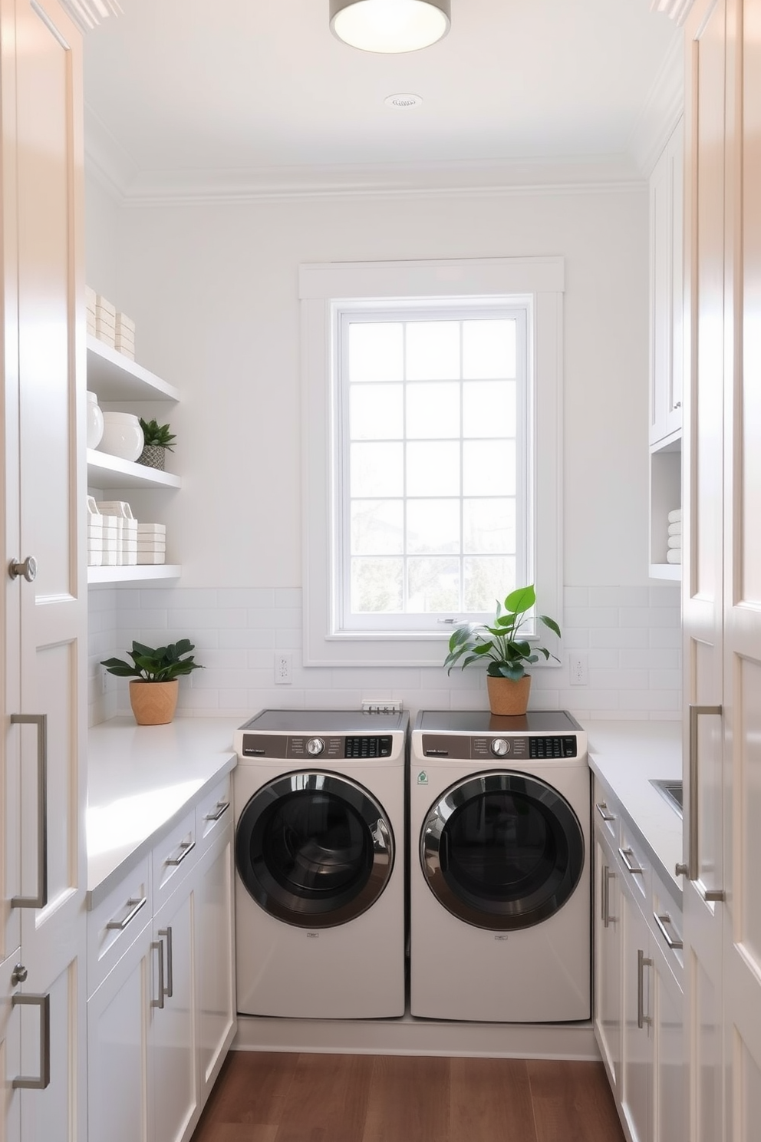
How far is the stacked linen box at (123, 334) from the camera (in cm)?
275.4
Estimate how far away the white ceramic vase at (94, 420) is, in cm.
247.1
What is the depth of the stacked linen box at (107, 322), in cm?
259.4
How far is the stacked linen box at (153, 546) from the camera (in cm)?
310.0
